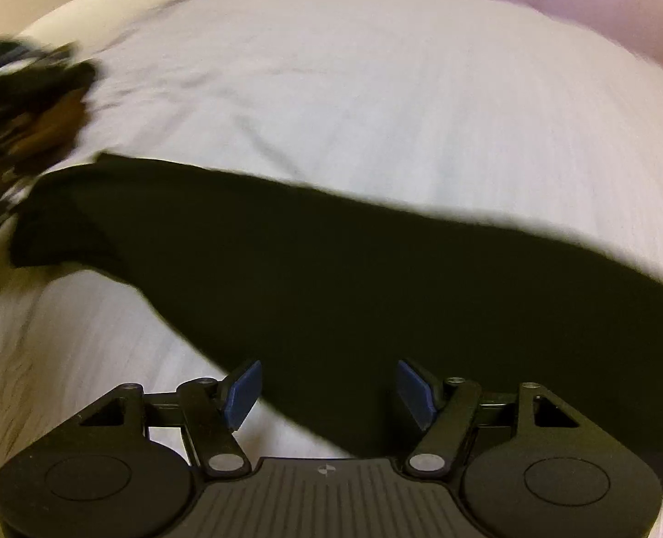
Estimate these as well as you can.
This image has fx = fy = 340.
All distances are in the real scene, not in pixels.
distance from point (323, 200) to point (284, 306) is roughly 0.10 metres
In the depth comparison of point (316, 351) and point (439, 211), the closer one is point (316, 351).
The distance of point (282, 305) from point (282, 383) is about 0.05 metres.
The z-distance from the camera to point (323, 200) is 0.28 metres.
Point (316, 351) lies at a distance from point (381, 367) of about 0.04 metres.
